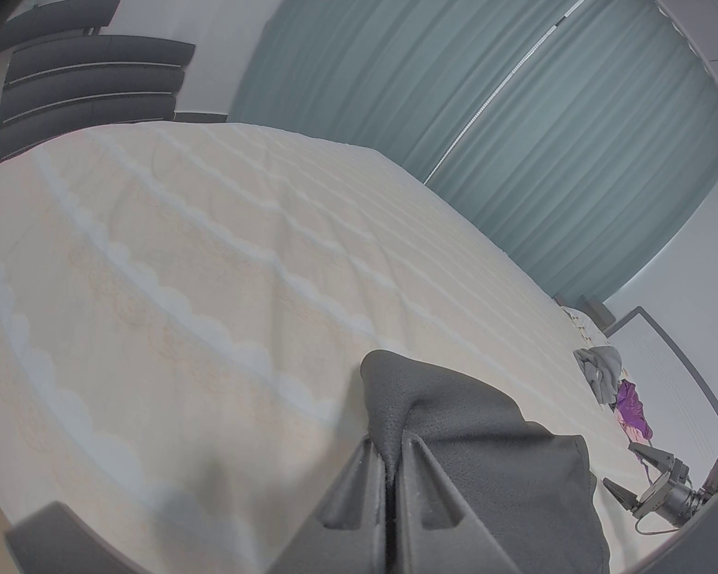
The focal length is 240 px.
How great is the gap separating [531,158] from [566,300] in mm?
1144

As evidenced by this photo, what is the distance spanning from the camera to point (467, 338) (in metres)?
0.26

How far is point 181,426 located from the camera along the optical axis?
0.08 m

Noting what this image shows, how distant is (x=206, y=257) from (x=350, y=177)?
0.40 m

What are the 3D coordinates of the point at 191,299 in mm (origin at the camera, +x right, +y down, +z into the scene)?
(-98, 5, 127)

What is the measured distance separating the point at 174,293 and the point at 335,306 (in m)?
0.11

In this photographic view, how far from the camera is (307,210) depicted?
0.906ft

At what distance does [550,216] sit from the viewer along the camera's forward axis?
128.9 centimetres

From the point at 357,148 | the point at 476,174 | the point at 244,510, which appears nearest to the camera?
the point at 244,510

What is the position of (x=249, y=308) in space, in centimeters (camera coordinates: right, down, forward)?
(-6.8, 1.2, 14.5)

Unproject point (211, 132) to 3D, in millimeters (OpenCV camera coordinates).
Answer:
(-231, -239, 314)

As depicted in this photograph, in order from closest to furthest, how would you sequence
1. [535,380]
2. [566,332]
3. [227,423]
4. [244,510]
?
1. [244,510]
2. [227,423]
3. [535,380]
4. [566,332]

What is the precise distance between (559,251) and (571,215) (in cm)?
27.8

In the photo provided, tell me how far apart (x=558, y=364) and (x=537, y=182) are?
4.510 ft

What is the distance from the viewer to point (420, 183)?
117.3cm

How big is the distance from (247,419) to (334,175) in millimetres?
440

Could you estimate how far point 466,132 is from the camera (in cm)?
124.8

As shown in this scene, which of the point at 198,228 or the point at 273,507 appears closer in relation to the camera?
the point at 273,507

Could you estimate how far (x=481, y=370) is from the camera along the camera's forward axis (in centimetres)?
23.0

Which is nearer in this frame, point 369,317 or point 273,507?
point 273,507

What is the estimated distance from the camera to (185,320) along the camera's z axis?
11.7cm

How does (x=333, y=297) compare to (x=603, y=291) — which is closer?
(x=333, y=297)

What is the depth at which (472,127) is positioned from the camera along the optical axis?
122.3 centimetres
